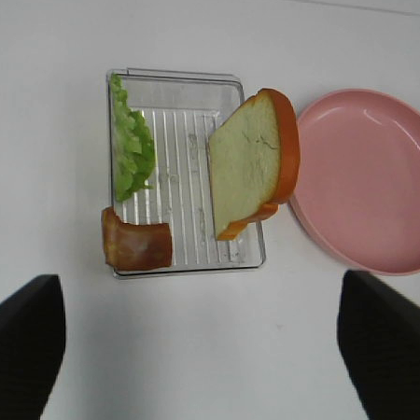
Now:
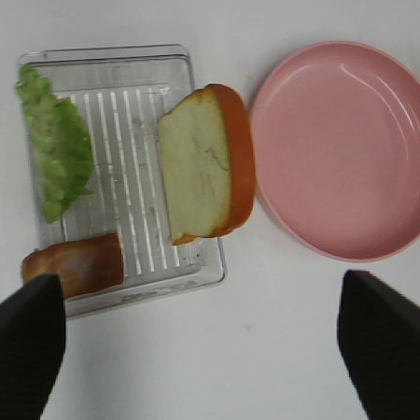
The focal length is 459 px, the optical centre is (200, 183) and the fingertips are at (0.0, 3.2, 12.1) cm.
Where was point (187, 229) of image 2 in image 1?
[232, 217]
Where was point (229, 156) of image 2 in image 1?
[279, 137]
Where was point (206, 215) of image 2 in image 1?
[254, 195]
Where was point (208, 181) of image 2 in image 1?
[258, 165]
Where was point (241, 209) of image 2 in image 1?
[286, 181]
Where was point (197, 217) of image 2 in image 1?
[244, 201]
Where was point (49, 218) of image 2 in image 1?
[119, 195]
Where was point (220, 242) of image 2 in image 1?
[261, 234]
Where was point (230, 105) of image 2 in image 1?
[280, 100]
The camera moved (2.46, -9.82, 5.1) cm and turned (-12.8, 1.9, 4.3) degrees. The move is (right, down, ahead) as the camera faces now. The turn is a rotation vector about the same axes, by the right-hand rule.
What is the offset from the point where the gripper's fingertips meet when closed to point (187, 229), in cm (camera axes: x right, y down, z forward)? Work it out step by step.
Same point in image 1: (232, 217)
Lens distortion: small
With the camera's turn undone = (232, 217) rotated by (12.8, -1.9, -4.3) degrees = (215, 112)
Shift in y = 112 − 229 = -117 px
Pixels from centre = 112 − 183 = -71 px
Depth = (focal length × move down − pixels from centre × move ahead) ÷ shift = (459 × (-9.82) − (-71) × 5.1) ÷ (-117) = (-4507.38 − (-362.1)) ÷ (-117) = -4145.28 ÷ (-117) = 35.4 cm
Right of the camera = (x − centre x) × depth ÷ focal length = (187 − 200) × 35.4 ÷ 459 = -1.0 cm
Down from the camera = (y − centre y) × depth ÷ focal length = (229 − 183) × 35.4 ÷ 459 = 3.5 cm
From the fingertips = (right, down, depth) − fingertips = (-1.0, 3.5, 35.4) − (0.0, 3.2, 12.1) = (-1.0, 0.3, 23.3) cm
Between the fingers? no
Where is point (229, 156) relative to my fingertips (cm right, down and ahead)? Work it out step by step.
Same point in image 1: (279, 137)
Lens distortion: small
With the camera's turn undone = (279, 137) rotated by (12.8, -1.9, -4.3) degrees = (259, 24)
Shift in y = 24 − 156 = -132 px
Pixels from centre = 24 − 183 = -159 px
Depth = (focal length × move down − pixels from centre × move ahead) ÷ shift = (459 × (-9.82) − (-159) × 5.1) ÷ (-132) = (-4507.38 − (-810.9)) ÷ (-132) = -3696.48 ÷ (-132) = 28.0 cm
Right of the camera = (x − centre x) × depth ÷ focal length = (229 − 200) × 28.0 ÷ 459 = 1.8 cm
Down from the camera = (y − centre y) × depth ÷ focal length = (156 − 183) × 28.0 ÷ 459 = -1.6 cm
From the fingertips = (right, down, depth) − fingertips = (1.8, -1.6, 28.0) − (0.0, 3.2, 12.1) = (1.8, -4.8, 15.9) cm
Between the fingers? no
